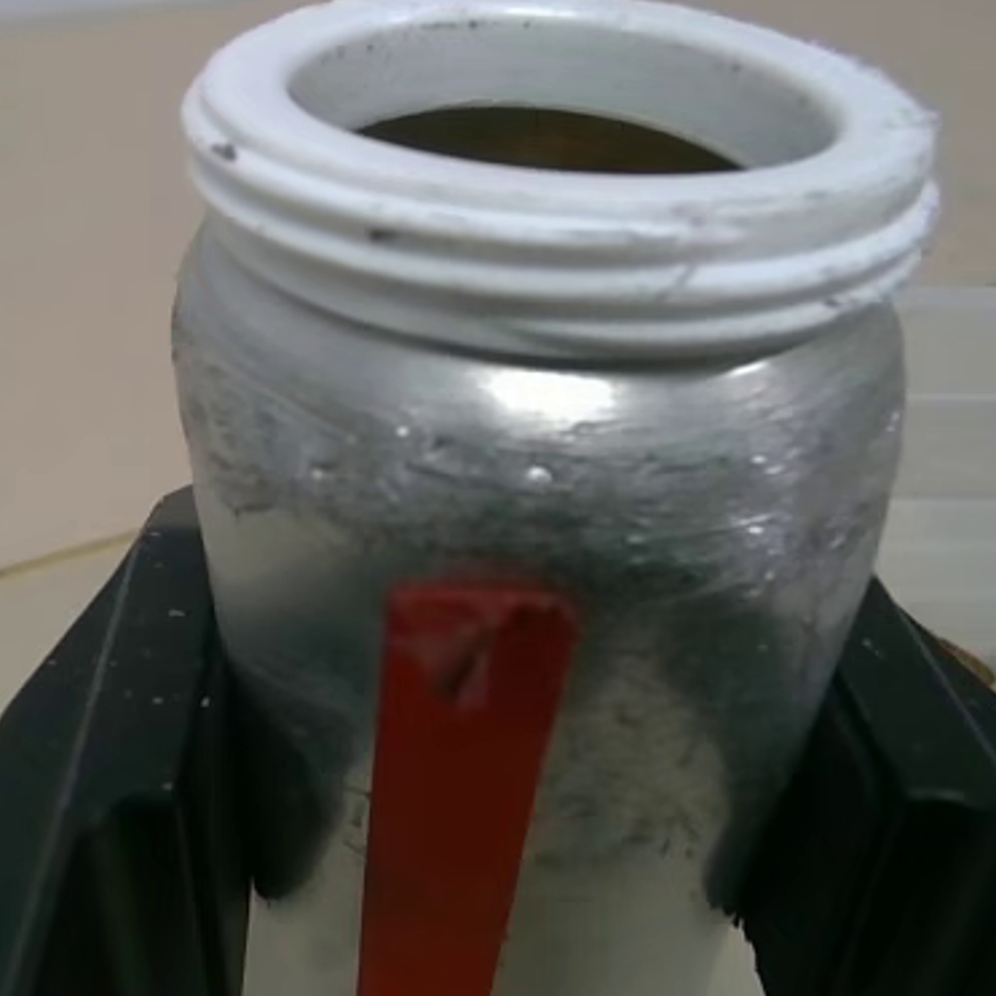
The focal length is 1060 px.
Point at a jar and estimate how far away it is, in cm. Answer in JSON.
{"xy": [539, 336], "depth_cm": 5.1}
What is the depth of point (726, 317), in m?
0.05
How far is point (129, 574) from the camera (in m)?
0.07
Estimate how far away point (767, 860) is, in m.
0.07
